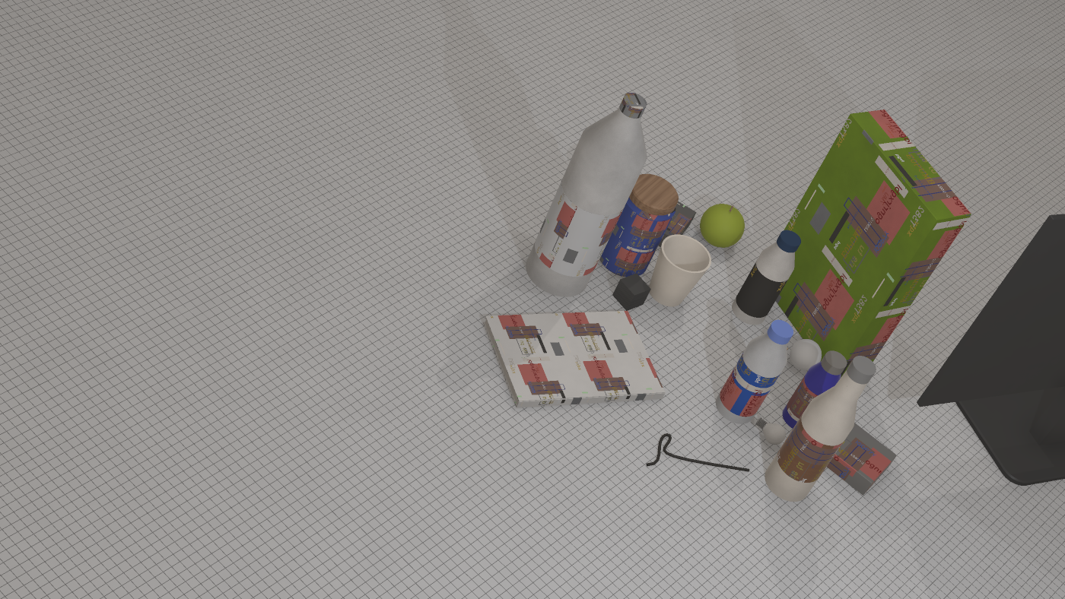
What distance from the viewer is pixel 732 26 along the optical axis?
2.93 meters

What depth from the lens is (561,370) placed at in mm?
2236

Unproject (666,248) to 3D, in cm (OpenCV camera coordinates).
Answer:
(18.2, -6.9, 239.0)

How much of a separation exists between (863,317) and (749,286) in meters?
0.16

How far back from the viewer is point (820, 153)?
275.5 cm

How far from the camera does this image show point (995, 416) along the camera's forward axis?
2439mm

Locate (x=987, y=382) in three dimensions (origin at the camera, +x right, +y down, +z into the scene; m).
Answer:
(0.589, 0.108, 2.280)

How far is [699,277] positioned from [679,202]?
0.638 ft

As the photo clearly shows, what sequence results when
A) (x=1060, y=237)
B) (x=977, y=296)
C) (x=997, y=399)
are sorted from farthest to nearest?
(x=977, y=296), (x=997, y=399), (x=1060, y=237)

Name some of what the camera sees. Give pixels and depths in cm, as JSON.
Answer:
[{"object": "jar", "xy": [640, 226], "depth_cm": 234.1}, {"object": "cup", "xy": [678, 269], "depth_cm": 234.1}]

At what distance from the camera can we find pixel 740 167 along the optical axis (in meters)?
2.67

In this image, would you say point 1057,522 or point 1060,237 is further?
point 1057,522

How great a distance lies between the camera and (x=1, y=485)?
1879 millimetres

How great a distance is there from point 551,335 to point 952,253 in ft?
2.45

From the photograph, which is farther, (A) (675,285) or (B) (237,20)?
(B) (237,20)

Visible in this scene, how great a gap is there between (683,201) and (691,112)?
0.708 feet

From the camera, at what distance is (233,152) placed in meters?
2.35

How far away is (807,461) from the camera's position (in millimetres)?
2166
